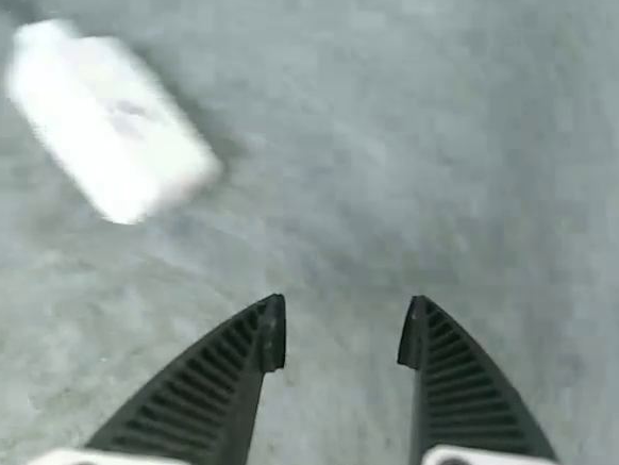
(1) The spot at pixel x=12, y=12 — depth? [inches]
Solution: That's 6.8 inches.
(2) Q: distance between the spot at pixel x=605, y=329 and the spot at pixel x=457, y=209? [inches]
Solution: About 3.5 inches apart.
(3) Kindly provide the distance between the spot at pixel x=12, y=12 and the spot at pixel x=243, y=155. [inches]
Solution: 3.8 inches or so.
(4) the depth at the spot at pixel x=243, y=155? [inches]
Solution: I'd say 7.1 inches.
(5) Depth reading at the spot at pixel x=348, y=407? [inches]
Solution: It's roughly 7.4 inches from the lens.
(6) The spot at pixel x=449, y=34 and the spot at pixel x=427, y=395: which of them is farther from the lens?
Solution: The more distant is the spot at pixel x=449, y=34.
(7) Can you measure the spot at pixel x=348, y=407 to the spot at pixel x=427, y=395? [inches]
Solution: Straight line: 3.9 inches.
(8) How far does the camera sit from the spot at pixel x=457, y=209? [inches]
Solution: Its depth is about 7.8 inches.
